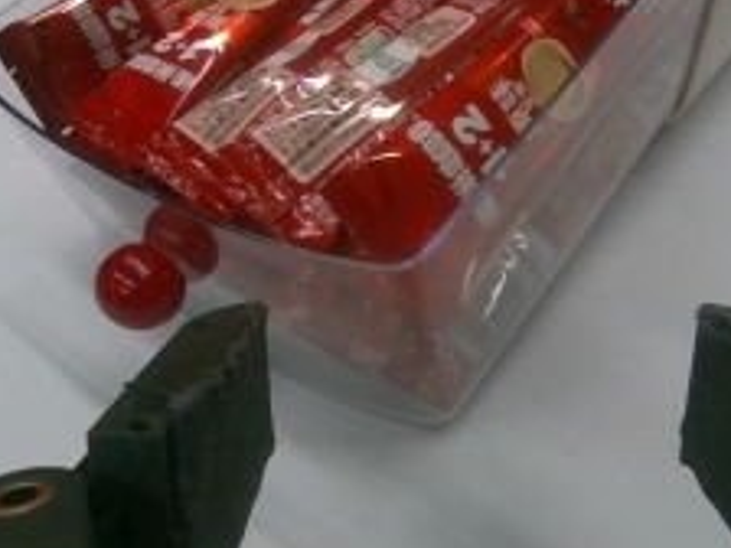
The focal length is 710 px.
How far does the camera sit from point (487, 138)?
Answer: 126 millimeters
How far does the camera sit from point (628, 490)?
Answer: 140 millimeters
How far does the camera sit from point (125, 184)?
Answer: 133 millimeters
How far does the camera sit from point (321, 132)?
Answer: 138 millimeters
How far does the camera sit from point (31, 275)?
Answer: 197 millimeters
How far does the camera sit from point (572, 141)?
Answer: 142 millimeters
